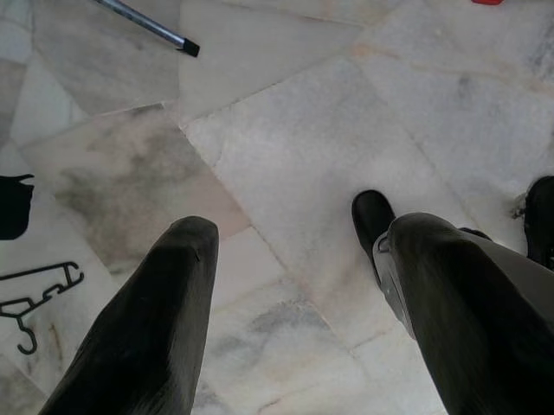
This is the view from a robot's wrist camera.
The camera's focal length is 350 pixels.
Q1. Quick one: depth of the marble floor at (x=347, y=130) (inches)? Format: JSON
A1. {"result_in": 24.4}

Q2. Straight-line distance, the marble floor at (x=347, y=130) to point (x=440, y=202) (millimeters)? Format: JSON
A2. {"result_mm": 204}

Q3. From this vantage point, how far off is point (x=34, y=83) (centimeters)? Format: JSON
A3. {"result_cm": 69.3}

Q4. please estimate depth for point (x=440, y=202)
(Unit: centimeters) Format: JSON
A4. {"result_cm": 60.9}

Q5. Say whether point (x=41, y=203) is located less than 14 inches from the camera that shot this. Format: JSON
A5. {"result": false}

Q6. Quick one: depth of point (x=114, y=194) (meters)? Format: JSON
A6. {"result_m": 0.687}

